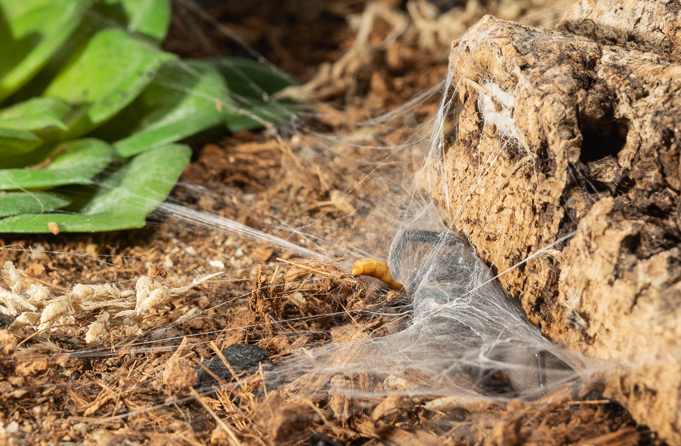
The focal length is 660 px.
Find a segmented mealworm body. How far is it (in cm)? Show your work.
Position in the image: (376, 272)
Edge pixels: (354, 261), (404, 287)
Size in the image = √((404 − 354)² + (287 − 261)²) = 56 px
Real size ≈ 1.6 cm
Depth = focal length × real size / size in the image = 660 × 1.6 / 56 = 18.9 cm
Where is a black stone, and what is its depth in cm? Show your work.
Position in the image: (235, 360)
Edge pixels: (196, 379), (266, 350)
Size in the image = √((266 − 196)² + (379 − 350)²) = 76 px
Real size ≈ 2.0 cm
Depth = focal length × real size / size in the image = 660 × 2.0 / 76 = 17.4 cm
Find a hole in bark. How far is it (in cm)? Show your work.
Position in the image: (603, 141)
Edge pixels: (580, 155), (628, 125)
Size in the image = √((628 − 580)² + (155 − 125)²) = 57 px
Real size ≈ 1.5 cm
Depth = focal length × real size / size in the image = 660 × 1.5 / 57 = 17.4 cm
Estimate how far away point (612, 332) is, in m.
0.15
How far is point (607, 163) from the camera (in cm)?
16.5
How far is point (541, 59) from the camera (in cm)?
16.6
